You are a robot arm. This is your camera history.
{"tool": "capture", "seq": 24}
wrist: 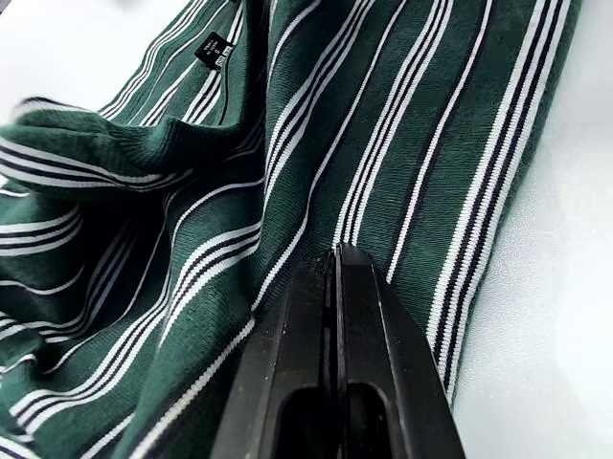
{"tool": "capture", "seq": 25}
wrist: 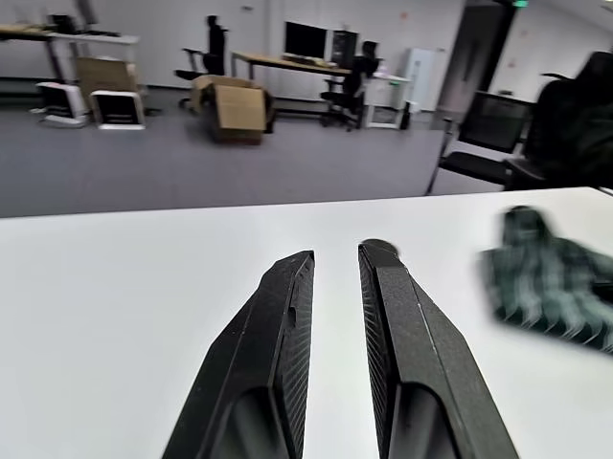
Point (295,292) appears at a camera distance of 7 centimeters.
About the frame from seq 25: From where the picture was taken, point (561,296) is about 34 centimeters away.
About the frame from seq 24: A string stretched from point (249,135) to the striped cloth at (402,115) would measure 6 centimeters.
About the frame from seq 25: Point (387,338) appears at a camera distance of 6 centimeters.
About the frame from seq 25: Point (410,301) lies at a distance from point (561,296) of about 38 centimeters.
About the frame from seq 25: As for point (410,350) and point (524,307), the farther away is point (524,307).
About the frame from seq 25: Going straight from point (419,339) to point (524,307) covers 34 centimeters.
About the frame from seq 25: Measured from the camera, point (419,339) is 6 centimeters away.
